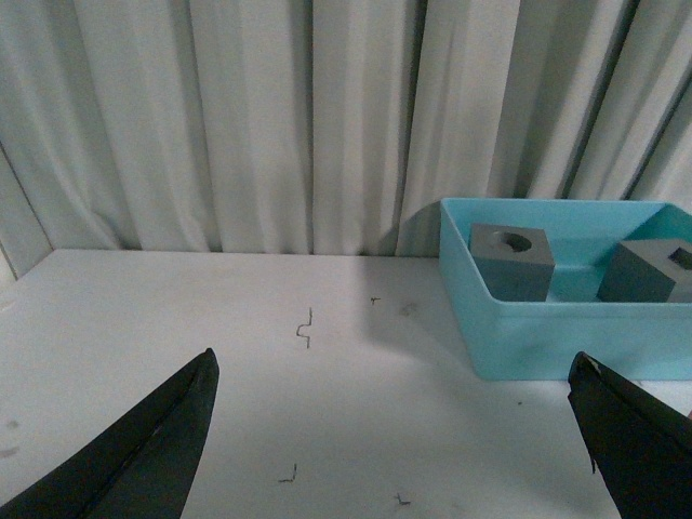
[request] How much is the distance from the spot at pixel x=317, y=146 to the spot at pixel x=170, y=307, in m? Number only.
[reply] 0.266
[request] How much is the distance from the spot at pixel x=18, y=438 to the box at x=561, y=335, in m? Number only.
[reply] 0.485
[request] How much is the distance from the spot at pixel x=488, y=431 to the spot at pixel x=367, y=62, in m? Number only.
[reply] 0.401
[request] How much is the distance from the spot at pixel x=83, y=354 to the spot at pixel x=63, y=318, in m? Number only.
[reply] 0.077
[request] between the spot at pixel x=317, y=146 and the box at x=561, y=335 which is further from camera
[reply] spot at pixel x=317, y=146
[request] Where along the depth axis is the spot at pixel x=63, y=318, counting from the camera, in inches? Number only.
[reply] 19.7
